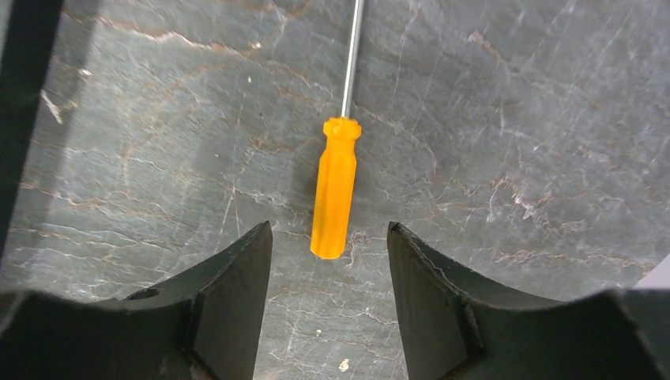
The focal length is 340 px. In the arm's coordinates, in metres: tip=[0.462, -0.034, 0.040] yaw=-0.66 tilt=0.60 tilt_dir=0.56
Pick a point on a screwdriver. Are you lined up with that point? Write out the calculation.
Screwdriver: at (329, 225)
Where the gripper would land if lowered vertically: (323, 218)
Offset right in the picture ≈ 0.002 m
Offset up in the picture ≈ -0.004 m
Picture right, in the arm's axes = (cos(yaw), sin(yaw)) = (cos(-0.66), sin(-0.66)) = (0.790, -0.613)
Picture up, in the arm's axes = (-sin(yaw), cos(yaw)) = (0.613, 0.790)
Move = offset right · picture right + offset up · picture up = 0.002 · (0.790, -0.613) + (-0.004) · (0.613, 0.790) = (-0.001, -0.004) m
Target = tip + move = (0.462, -0.034) + (-0.001, -0.004) = (0.461, -0.038) m
Length of the move = √((-0.001)² + (-0.004)²) = 0.004 m
Lined up (within 0.02 m)? 0.004 < 0.02, so yes
